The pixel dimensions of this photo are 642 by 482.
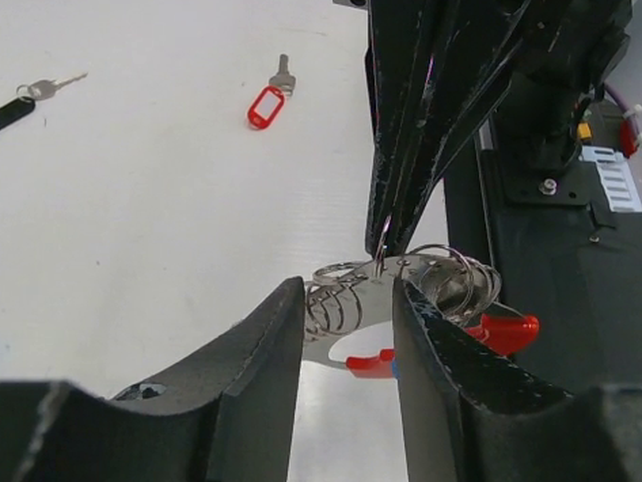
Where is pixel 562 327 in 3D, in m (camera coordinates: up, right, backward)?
(-0.061, 0.171, -0.367)

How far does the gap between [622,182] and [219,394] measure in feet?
1.533

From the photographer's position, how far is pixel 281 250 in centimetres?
40.2

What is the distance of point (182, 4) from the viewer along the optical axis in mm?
566

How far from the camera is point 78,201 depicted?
423 mm

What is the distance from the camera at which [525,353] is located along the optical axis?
35.7cm

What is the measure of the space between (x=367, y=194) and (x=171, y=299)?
0.170 meters

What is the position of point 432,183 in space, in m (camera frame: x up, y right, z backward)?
(0.017, 0.034, -0.159)

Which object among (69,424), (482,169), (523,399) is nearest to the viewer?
(69,424)

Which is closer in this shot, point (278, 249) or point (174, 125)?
point (278, 249)

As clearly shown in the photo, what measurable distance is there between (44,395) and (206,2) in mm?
605

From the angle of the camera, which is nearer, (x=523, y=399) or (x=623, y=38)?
(x=523, y=399)

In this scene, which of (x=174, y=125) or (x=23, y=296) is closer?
(x=23, y=296)

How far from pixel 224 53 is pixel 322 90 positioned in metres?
0.108

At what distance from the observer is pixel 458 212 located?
431 millimetres

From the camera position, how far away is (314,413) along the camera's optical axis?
33.6 centimetres

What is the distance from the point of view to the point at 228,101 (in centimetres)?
48.7

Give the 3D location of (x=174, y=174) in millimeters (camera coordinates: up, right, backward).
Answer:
(54, -119, -440)

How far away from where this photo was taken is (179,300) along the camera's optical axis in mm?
378

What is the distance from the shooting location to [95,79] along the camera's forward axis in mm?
500

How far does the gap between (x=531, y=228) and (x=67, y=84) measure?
0.429 meters

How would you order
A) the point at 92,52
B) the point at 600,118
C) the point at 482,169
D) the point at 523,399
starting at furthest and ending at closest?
the point at 92,52, the point at 600,118, the point at 482,169, the point at 523,399

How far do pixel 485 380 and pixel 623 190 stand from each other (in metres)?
0.433
